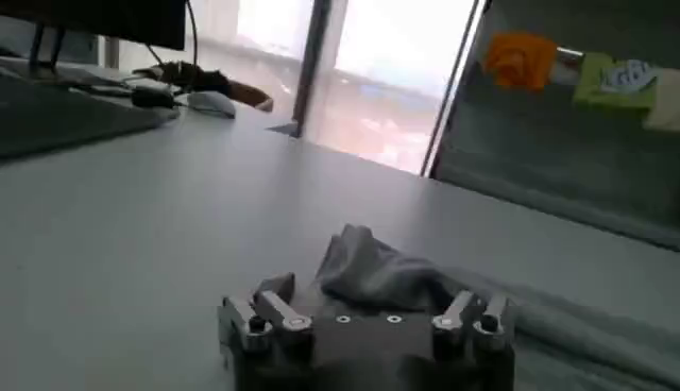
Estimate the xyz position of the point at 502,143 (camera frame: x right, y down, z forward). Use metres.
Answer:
(0.650, -0.226, 1.413)

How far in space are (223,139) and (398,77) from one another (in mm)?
1293

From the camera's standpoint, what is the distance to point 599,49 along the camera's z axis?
4.173 ft

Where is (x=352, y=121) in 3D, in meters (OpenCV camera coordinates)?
(0.055, -0.394, 1.768)

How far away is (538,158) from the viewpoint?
139.7cm

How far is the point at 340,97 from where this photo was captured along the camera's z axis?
1753mm

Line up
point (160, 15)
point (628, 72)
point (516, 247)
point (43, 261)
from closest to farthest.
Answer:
point (43, 261), point (516, 247), point (160, 15), point (628, 72)

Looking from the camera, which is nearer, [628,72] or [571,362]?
[571,362]

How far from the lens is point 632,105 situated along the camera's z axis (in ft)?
3.104

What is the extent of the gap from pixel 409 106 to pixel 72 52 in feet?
5.956

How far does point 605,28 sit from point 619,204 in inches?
25.04

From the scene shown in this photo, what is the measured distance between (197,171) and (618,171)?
1.561 metres

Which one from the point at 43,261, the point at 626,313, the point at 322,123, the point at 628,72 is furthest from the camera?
the point at 322,123

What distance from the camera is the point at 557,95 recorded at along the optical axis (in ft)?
4.313

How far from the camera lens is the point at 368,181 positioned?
19.90 inches

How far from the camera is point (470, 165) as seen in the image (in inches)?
47.43

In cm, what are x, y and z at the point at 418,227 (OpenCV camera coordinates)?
(8.2, 3.0, 37.7)

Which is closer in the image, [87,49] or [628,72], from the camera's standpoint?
[628,72]

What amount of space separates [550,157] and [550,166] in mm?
34

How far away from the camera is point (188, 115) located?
0.638 metres

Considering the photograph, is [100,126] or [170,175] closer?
[170,175]

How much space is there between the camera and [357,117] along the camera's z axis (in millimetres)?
1753

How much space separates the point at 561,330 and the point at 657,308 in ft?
0.582
